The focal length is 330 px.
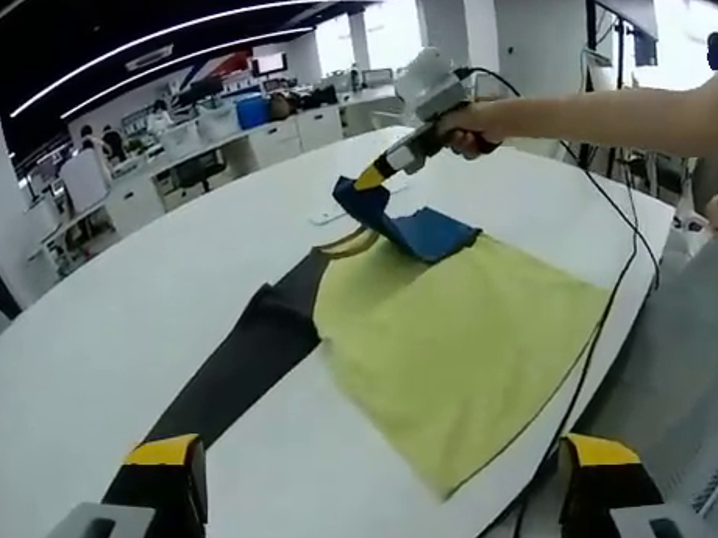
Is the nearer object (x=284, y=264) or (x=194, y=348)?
(x=194, y=348)

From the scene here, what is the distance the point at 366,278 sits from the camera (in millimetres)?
499

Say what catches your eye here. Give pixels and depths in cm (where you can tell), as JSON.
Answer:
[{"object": "white table", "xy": [100, 328], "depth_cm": 52.6}, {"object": "blue sleeve", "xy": [415, 228], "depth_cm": 59.6}, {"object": "black sleeve", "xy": [241, 367], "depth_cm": 39.0}, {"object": "black cable", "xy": [600, 328]}]

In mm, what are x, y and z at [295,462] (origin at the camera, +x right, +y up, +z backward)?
(-65, -187, -278)

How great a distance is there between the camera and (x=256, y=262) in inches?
23.65

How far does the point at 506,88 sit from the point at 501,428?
12.866 ft

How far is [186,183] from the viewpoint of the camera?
9.486ft

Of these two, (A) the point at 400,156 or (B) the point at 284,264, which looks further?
(B) the point at 284,264

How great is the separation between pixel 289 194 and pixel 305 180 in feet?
0.330

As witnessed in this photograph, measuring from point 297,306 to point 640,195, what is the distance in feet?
2.947

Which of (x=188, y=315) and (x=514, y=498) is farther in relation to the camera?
(x=188, y=315)

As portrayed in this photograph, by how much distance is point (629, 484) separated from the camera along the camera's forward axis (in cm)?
5.3

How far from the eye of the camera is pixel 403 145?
35.0 centimetres

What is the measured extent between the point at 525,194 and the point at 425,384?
552 mm

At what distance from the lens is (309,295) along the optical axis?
48.4 cm

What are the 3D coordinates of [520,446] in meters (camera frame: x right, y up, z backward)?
(0.151, -0.165, -0.249)

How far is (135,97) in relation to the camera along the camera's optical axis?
581.6cm

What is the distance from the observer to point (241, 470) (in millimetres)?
276
